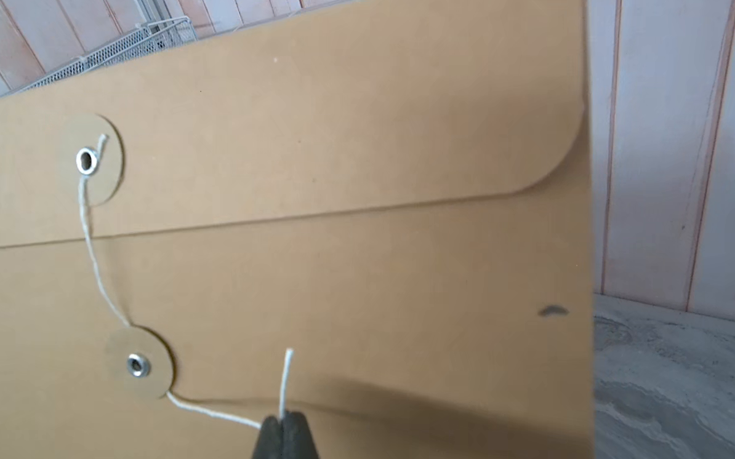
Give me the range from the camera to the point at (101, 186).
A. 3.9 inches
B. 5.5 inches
A
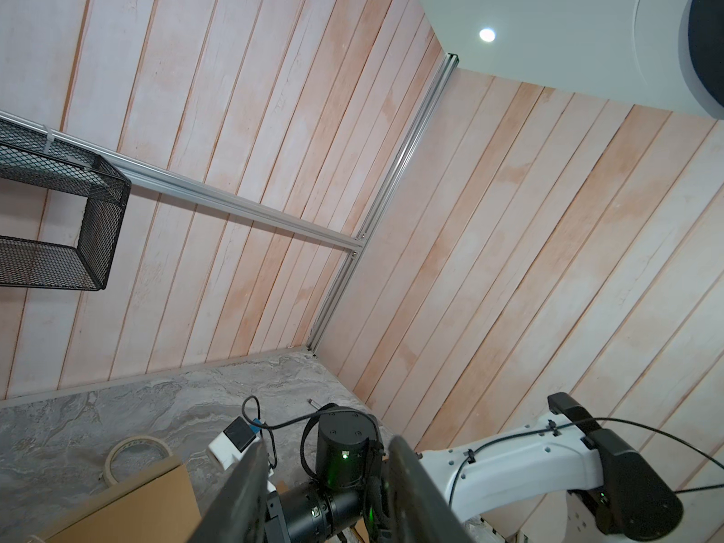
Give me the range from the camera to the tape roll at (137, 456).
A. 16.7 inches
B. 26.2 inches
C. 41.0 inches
A
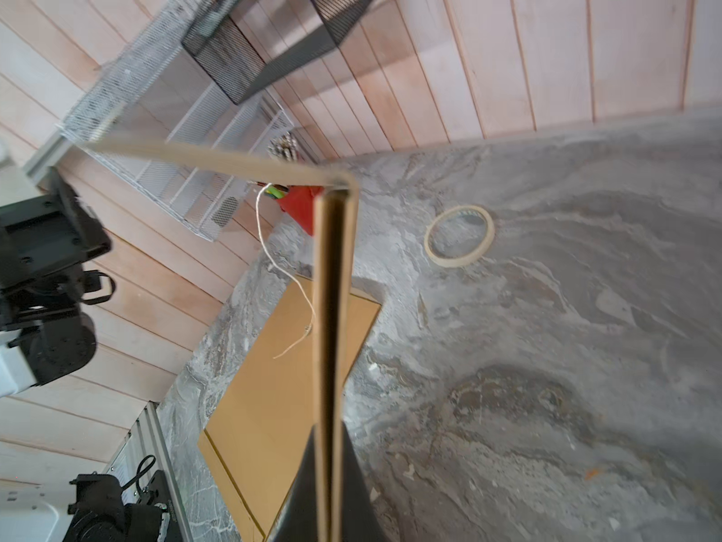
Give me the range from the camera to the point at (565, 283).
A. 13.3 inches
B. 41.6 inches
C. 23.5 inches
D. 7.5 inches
A
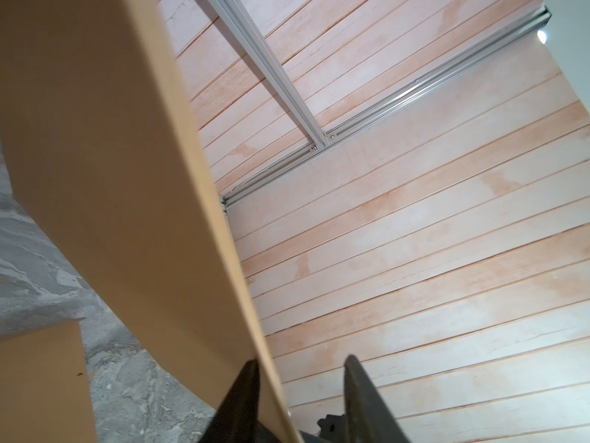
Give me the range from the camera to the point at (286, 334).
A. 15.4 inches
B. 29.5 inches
B
